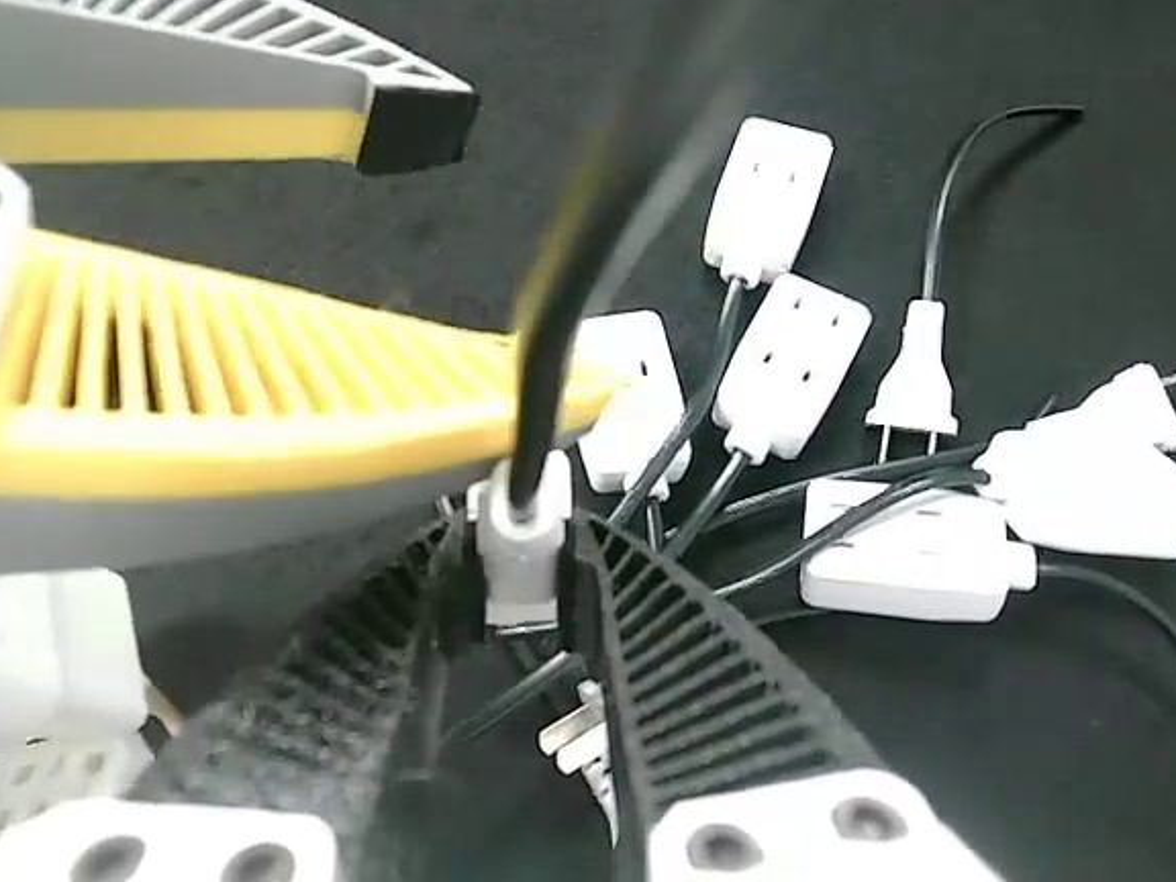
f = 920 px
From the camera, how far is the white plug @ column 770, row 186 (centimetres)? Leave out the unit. 28.5
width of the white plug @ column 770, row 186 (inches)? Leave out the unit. 1.2
